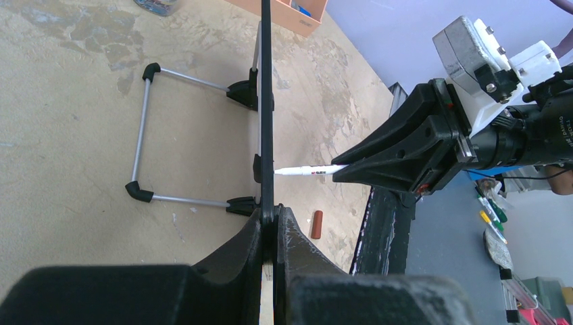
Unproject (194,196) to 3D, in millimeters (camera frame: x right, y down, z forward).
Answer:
(-102, 32, 308)

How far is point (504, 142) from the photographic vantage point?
0.237 meters

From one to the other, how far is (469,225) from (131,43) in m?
0.853

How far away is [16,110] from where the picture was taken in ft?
0.773

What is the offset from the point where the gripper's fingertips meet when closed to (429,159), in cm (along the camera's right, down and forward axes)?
(12.4, -3.0, 9.3)

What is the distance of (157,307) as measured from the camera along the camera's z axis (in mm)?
31

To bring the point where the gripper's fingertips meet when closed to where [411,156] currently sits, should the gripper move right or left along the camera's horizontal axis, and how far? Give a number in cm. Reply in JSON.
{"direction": "right", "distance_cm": 10.8}

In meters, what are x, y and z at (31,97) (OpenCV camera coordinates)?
(-0.221, -0.058, 0.245)

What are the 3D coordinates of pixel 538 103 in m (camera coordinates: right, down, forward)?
(0.214, -0.053, 0.247)

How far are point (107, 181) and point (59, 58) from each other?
128mm

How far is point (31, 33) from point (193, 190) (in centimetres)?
20.5

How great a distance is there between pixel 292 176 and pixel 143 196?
20.3cm

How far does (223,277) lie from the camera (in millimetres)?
67

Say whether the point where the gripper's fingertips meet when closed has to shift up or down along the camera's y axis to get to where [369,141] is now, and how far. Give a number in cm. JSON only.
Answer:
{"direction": "up", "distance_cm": 4.8}

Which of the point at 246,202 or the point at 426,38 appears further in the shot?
the point at 426,38

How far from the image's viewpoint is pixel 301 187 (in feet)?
1.369

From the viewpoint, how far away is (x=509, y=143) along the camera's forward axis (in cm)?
24.0

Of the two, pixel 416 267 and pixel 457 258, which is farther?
pixel 457 258

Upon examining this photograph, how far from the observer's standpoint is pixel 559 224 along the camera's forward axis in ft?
3.205

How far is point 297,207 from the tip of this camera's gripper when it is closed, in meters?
0.254

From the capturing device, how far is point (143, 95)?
1.026 ft

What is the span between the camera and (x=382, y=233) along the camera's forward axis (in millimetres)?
497

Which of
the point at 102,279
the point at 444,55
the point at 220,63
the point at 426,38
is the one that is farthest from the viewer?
the point at 426,38

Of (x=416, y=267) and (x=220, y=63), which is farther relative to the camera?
(x=416, y=267)

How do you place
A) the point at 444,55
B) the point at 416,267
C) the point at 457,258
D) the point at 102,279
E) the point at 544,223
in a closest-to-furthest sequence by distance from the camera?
1. the point at 102,279
2. the point at 444,55
3. the point at 416,267
4. the point at 457,258
5. the point at 544,223

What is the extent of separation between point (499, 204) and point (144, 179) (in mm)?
1101
